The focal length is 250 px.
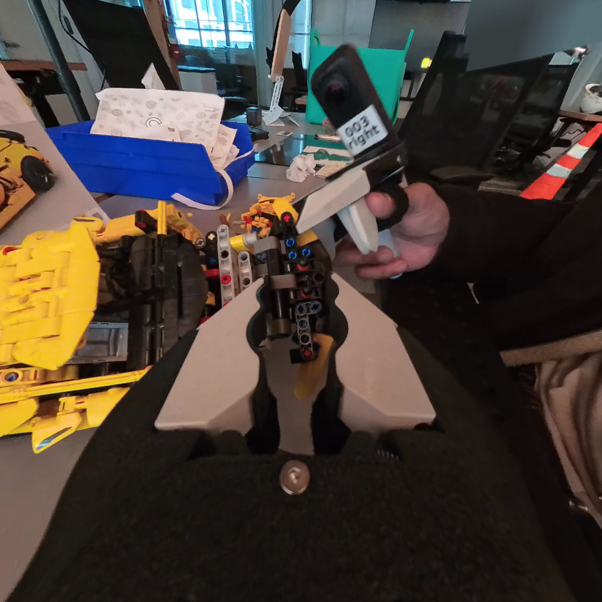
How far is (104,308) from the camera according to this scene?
12.9cm

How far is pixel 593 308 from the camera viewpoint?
0.695 ft

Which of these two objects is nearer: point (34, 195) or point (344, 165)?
point (34, 195)

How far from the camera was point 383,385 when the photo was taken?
0.073 metres

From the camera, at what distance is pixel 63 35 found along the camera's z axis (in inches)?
117.58

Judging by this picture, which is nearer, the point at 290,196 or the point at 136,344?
the point at 136,344

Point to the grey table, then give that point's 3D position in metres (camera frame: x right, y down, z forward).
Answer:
(29, 508), at (-0.159, 0.122, 0.148)

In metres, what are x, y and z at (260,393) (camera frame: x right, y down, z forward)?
(-0.011, 0.026, 0.071)

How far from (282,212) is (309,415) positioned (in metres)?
0.149

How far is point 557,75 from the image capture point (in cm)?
227.2

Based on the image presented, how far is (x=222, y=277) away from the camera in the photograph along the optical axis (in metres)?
0.143

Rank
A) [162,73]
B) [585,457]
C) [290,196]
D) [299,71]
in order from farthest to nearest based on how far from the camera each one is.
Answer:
[299,71] → [162,73] → [290,196] → [585,457]

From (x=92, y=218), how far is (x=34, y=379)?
0.093m

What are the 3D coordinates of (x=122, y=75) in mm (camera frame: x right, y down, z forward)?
(-716, -905, 1011)

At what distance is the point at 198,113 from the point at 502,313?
0.614 meters

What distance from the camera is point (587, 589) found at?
0.393 feet

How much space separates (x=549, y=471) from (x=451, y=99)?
50.24 inches

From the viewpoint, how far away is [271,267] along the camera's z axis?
0.141 metres

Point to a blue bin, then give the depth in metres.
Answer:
(136, 163), 0.430 metres

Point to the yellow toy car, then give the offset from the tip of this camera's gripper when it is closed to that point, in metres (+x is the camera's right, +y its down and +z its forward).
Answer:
[49,293], offset (-0.114, 0.011, -0.039)
